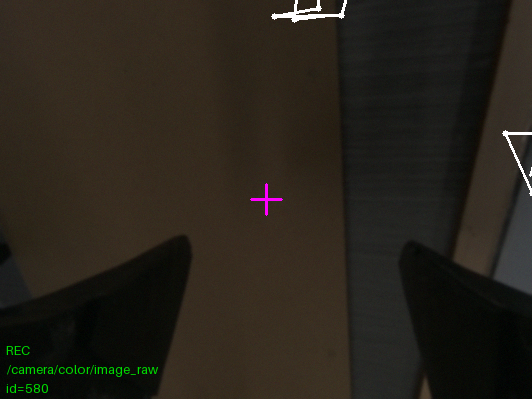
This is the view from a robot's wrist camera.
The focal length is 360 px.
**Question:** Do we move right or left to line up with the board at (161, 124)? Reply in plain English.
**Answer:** Left.

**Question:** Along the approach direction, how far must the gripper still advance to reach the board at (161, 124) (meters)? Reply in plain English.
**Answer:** Roughly 0.089 m ahead of the tips.

